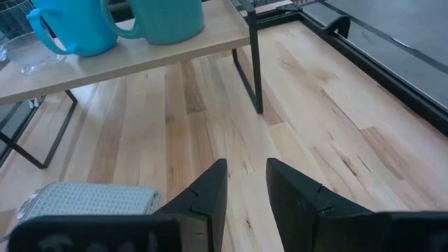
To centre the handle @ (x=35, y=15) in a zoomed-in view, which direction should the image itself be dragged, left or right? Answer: Right
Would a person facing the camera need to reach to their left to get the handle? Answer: No
